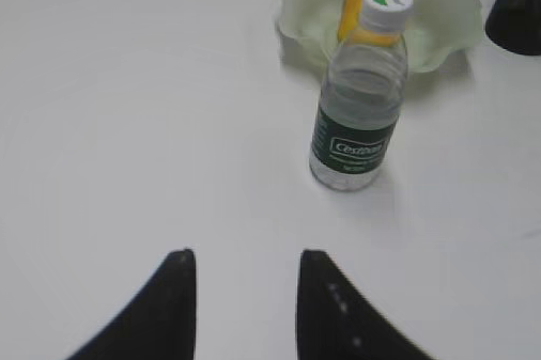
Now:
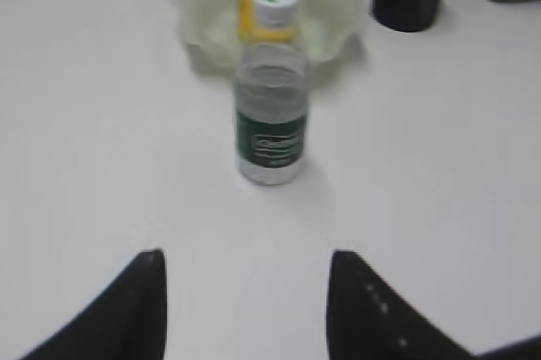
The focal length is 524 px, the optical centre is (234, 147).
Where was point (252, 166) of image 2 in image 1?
[325, 169]
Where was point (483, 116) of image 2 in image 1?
out of view
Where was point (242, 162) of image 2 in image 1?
[315, 164]
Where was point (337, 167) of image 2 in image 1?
[417, 185]
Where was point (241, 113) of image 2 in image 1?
[323, 114]
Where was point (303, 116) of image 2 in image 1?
[389, 126]
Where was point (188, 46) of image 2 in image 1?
[284, 38]
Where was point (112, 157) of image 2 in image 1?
[192, 135]
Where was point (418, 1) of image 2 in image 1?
[540, 24]
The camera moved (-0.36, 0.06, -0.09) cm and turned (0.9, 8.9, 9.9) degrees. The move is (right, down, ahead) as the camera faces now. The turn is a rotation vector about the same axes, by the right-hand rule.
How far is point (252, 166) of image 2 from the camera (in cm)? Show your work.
Same point in image 1: (325, 169)
Lens distortion: small
Without the rotation = (325, 169) rotated by (-0.9, -8.9, -9.9) degrees = (246, 168)
Disparity in x = 246 - 252 = -6 px, too small to triangulate
Depth by eye ≈ 43.1 cm
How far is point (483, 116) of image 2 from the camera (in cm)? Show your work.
Same point in image 1: out of view, so can't triangulate
Depth by eye ≈ 51.2 cm
